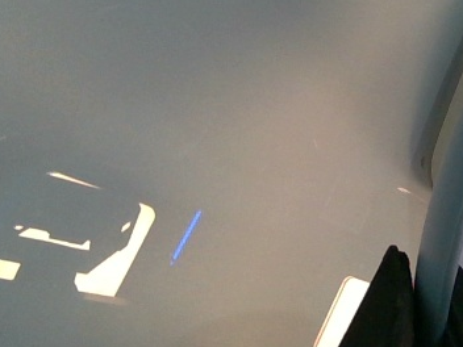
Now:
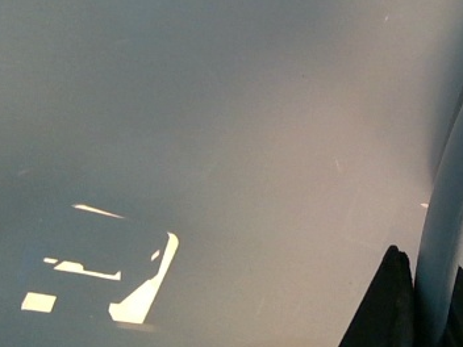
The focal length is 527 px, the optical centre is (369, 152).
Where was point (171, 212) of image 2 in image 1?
[148, 184]
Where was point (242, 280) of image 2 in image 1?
[216, 256]
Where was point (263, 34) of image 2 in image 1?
[248, 6]
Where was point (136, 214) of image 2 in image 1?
[108, 184]
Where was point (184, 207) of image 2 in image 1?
[159, 178]
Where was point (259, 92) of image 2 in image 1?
[242, 65]
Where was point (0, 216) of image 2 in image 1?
out of view
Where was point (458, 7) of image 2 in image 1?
out of view
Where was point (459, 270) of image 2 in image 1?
on the gripper
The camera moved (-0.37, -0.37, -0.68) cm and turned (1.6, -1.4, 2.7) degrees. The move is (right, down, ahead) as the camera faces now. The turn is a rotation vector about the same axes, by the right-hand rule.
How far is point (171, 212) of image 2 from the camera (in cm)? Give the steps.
Same point in image 1: (148, 184)
Lens distortion: small
Corrected for the turn = (148, 184) rotated by (-1.6, 1.4, -2.7) degrees = (165, 208)
Parallax in x = 165 - 171 = -6 px, too small to triangulate
Depth by eye ≈ 36.6 cm
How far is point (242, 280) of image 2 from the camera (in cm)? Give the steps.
Same point in image 1: (216, 256)
Lens distortion: small
Corrected for the turn = (216, 256) rotated by (-1.6, 1.4, -2.7) degrees = (234, 277)
Parallax in x = 234 - 242 = -8 px, too small to triangulate
Depth by eye ≈ 40.1 cm
